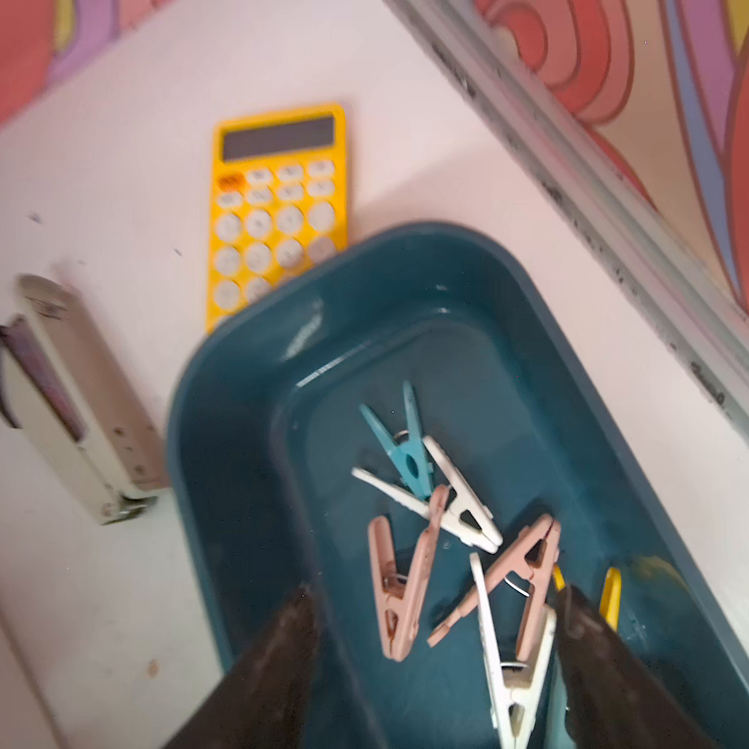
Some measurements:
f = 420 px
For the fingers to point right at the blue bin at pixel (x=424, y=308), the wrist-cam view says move up.
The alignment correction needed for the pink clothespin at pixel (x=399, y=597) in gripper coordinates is 0.016 m to the left and 0.088 m down.
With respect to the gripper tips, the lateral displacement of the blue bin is 0.006 m to the left.
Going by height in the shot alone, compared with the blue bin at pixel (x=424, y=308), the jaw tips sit lower.
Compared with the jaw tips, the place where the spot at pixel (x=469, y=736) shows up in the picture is lower.
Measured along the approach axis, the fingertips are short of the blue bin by 0.158 m.
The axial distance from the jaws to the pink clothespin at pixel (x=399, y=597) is 0.070 m.
